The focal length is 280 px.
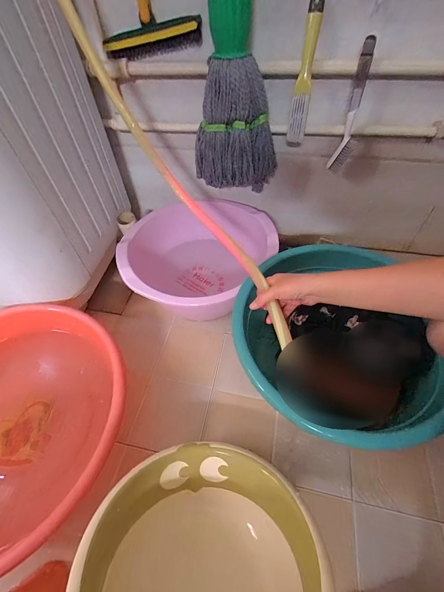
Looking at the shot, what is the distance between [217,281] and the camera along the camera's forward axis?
82.9 centimetres

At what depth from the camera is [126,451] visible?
1.893 feet

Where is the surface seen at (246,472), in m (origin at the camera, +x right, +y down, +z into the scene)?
(0.043, 0.310, 0.490)

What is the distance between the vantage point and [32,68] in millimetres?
482

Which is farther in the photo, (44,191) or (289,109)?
(289,109)

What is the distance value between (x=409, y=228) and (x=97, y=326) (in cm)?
91.1

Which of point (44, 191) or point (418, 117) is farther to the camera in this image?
point (418, 117)

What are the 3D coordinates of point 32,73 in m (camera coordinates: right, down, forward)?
(-0.329, -0.386, 0.484)

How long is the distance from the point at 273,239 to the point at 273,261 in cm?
7.7

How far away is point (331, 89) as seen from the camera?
0.59m

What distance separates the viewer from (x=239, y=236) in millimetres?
824

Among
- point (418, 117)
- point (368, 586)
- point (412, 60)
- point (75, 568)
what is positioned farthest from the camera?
point (418, 117)

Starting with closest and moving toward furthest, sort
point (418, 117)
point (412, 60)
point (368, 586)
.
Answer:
point (368, 586)
point (412, 60)
point (418, 117)

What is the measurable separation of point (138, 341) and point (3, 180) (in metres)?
0.45

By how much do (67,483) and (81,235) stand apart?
0.53m

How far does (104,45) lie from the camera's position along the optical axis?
1.952 ft

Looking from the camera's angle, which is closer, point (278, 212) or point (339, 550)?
point (339, 550)

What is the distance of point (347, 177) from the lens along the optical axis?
2.467 ft

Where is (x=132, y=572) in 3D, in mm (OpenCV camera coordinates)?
(-146, 451, 455)

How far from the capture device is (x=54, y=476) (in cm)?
56.0

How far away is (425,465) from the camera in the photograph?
0.57 m

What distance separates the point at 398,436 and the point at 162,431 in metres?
0.44

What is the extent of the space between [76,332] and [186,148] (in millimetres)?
556
